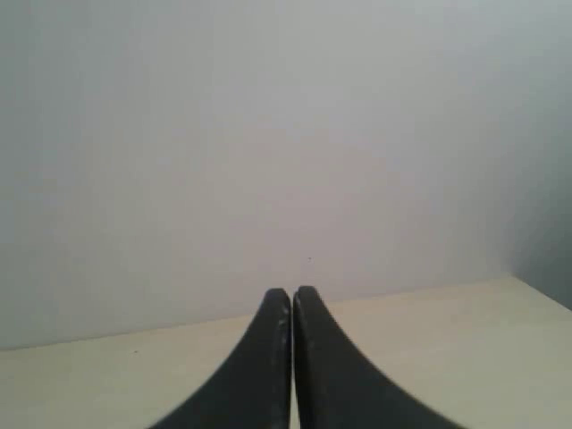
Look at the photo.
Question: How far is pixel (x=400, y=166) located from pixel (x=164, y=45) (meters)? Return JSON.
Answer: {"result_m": 0.372}

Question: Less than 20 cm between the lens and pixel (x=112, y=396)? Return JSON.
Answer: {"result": false}

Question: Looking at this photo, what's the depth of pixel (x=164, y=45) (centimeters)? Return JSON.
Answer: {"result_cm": 56.1}

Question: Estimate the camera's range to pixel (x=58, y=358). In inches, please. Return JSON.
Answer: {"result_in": 24.5}

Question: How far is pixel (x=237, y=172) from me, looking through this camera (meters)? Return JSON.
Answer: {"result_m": 0.644}

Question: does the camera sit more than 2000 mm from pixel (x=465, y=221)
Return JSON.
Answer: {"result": false}

